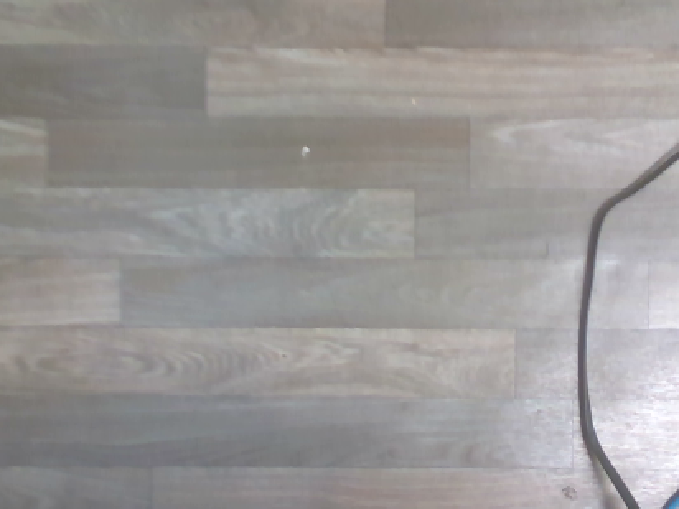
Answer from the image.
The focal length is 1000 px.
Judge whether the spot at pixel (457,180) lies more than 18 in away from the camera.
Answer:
yes
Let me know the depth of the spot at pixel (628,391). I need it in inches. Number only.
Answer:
36.7
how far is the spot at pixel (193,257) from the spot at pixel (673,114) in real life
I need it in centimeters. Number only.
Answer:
46.6
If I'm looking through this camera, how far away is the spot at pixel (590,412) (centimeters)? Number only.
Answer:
93.3
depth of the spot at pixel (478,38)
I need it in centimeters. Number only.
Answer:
93.4
